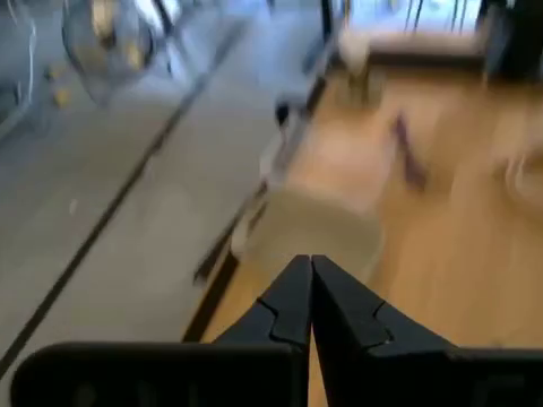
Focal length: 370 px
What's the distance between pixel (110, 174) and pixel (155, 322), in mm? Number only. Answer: 1026
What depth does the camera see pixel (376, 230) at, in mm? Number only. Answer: 519
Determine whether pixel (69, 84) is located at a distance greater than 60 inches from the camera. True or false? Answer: true
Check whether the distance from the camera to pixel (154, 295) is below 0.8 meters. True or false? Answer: false
